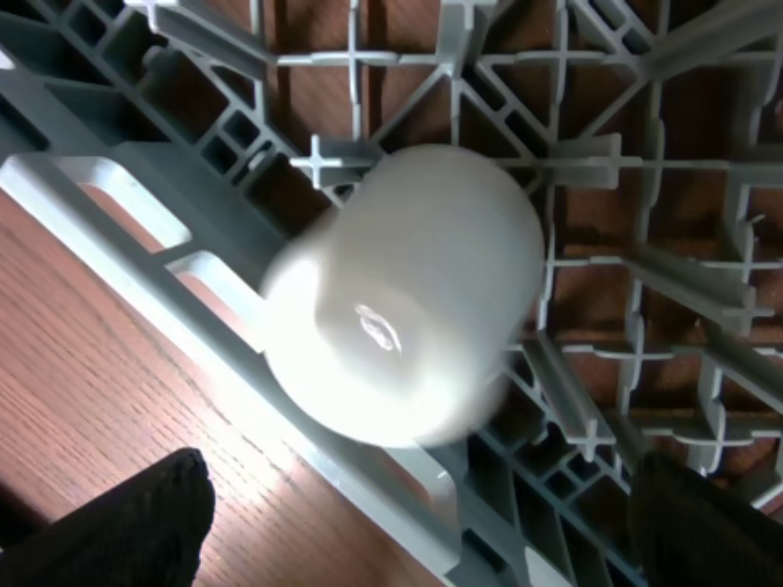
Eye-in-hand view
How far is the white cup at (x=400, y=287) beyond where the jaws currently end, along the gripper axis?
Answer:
0.04 metres
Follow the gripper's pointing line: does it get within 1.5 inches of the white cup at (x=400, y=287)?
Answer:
Yes
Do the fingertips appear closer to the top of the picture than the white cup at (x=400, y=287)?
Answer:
No
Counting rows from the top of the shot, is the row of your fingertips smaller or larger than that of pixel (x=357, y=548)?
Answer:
Smaller
